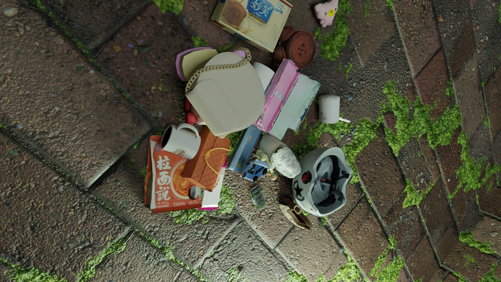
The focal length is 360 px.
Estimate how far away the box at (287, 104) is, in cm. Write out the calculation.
Edge pixels: (292, 60), (258, 128)
True size ≈ 24.1 cm
Size in pixels = √((292 − 258)² + (128 − 60)²) = 76 px
Distance from the camera = focal length × true size / size in pixels = 360 × 24.1 / 76 = 114.2 cm
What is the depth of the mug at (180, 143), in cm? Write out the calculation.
Edge pixels: (163, 133), (199, 147)
True size ≈ 11.0 cm
Size in pixels = √((199 − 163)² + (147 − 133)²) = 39 px
Distance from the camera = focal length × true size / size in pixels = 360 × 11.0 / 39 = 101.5 cm
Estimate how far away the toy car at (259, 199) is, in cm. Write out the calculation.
Edge pixels: (254, 187), (263, 209)
True size ≈ 8.8 cm
Size in pixels = √((263 − 254)² + (209 − 187)²) = 24 px
Distance from the camera = focal length × true size / size in pixels = 360 × 8.8 / 24 = 132.0 cm
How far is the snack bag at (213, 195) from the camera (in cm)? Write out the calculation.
Edge pixels: (226, 158), (216, 209)
True size ≈ 17.1 cm
Size in pixels = √((226 − 216)² + (209 − 158)²) = 52 px
Distance from the camera = focal length × true size / size in pixels = 360 × 17.1 / 52 = 118.4 cm
